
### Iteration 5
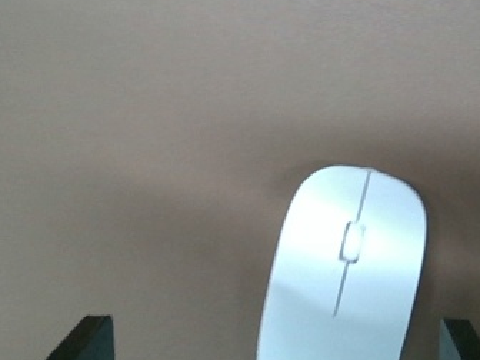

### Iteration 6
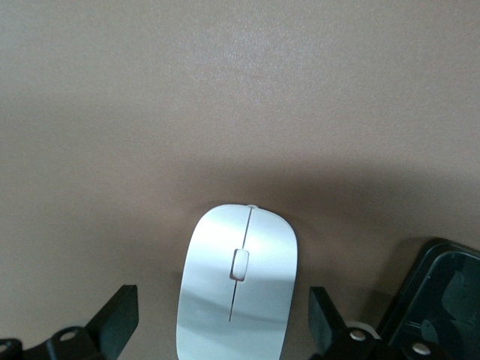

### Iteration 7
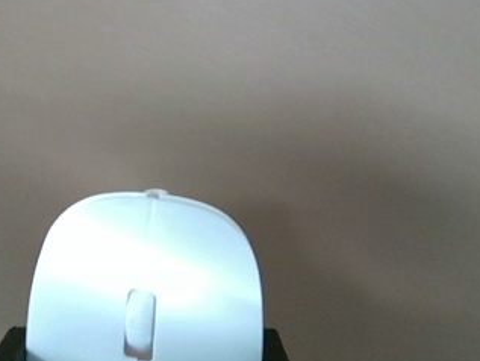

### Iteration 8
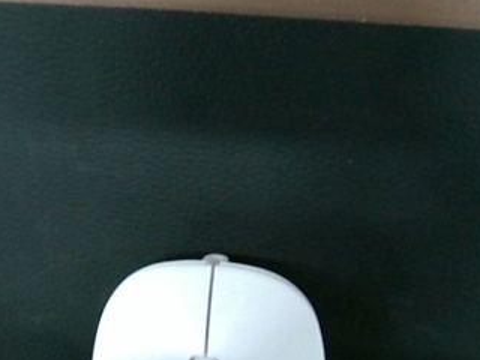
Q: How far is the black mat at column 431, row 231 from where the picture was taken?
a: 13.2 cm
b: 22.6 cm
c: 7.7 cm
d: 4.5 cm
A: a
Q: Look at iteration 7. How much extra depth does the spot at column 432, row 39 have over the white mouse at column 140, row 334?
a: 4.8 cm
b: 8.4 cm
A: b
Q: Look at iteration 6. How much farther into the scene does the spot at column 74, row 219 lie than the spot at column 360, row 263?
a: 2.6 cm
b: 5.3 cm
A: a
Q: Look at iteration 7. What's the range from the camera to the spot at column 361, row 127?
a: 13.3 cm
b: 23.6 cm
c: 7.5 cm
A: b
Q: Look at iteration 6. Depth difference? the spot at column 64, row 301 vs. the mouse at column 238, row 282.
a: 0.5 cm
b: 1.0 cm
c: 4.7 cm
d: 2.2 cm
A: c
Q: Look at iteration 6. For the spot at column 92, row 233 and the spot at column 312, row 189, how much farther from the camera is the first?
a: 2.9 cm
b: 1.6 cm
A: a
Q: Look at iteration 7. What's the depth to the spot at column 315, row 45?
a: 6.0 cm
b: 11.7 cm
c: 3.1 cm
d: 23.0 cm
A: d
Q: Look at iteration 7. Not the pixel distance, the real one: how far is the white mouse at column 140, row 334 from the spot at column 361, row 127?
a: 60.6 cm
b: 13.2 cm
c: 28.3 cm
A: b
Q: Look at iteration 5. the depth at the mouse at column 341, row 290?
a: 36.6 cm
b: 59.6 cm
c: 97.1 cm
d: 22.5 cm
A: d
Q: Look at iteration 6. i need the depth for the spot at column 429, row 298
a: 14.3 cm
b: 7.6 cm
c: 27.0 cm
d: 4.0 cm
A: a
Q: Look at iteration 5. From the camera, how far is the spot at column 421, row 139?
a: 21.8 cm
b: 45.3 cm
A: a
